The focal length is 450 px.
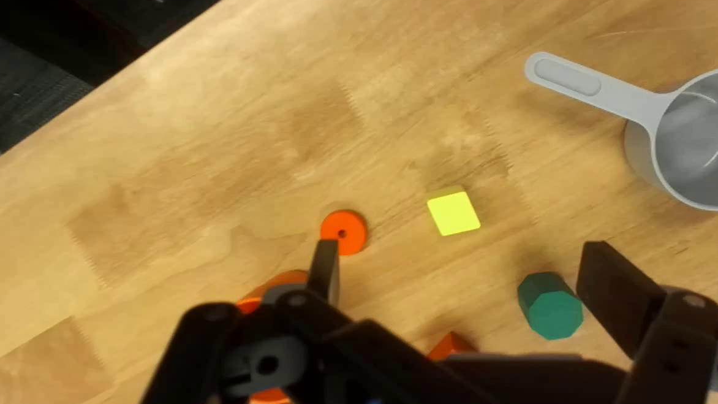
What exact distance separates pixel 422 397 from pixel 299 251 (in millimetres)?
309

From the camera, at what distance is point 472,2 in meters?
0.322

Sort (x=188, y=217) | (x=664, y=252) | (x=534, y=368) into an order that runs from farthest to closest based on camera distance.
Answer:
1. (x=188, y=217)
2. (x=664, y=252)
3. (x=534, y=368)

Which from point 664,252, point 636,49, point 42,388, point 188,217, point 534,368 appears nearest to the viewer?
point 534,368

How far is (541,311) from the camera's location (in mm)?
317

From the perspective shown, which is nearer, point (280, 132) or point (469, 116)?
point (469, 116)

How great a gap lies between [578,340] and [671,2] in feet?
0.846

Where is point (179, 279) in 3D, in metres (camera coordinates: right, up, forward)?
(-0.156, -0.068, 0.398)

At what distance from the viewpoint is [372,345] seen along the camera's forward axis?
90 millimetres

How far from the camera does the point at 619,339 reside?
0.131 meters

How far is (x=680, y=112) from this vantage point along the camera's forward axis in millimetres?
312

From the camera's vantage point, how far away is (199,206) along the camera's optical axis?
383 mm

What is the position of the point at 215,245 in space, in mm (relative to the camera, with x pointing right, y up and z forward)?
(-122, -37, 387)

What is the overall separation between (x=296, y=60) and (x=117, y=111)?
0.514 ft

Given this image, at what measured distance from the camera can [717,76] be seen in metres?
0.263

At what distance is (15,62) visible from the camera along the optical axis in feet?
4.070

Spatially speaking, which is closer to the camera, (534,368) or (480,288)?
(534,368)

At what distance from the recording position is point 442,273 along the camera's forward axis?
363 mm

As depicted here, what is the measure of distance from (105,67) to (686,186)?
1078 mm

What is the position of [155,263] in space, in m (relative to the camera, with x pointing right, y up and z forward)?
(-0.177, -0.054, 0.399)

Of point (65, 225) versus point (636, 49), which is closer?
point (636, 49)

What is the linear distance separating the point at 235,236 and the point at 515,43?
0.268m

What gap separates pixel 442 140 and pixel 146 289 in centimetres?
28.9
